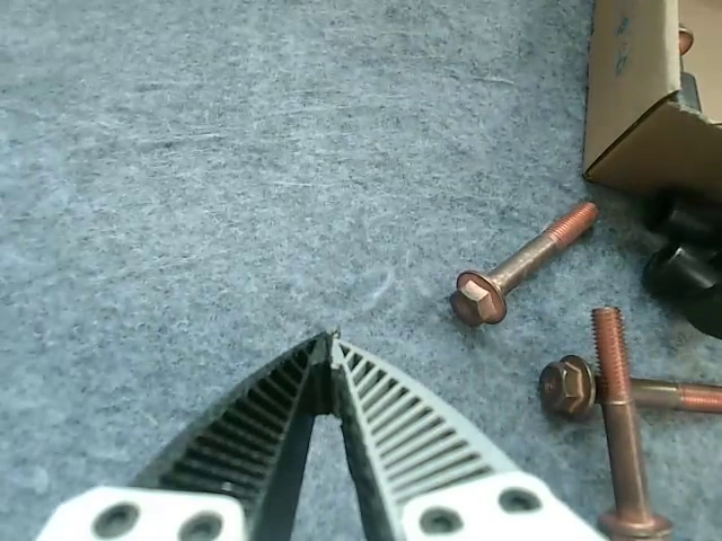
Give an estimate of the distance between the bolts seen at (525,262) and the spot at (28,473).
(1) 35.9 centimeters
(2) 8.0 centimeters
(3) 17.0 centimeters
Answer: (3)
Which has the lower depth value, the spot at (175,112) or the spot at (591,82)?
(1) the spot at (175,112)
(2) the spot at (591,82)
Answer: (1)
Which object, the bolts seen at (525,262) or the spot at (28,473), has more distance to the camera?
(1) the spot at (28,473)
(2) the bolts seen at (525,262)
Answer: (2)
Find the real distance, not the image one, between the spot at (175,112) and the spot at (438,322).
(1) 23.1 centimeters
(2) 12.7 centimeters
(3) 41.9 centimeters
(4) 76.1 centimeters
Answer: (2)
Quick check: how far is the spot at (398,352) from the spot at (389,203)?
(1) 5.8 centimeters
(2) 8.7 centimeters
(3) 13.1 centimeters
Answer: (1)
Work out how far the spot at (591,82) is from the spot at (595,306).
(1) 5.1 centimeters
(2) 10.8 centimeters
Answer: (2)
